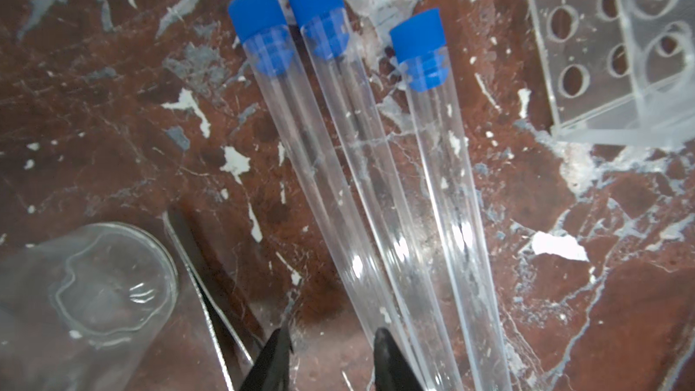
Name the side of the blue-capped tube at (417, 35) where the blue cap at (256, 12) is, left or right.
left
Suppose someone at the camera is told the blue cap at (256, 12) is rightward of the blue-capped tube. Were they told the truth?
no
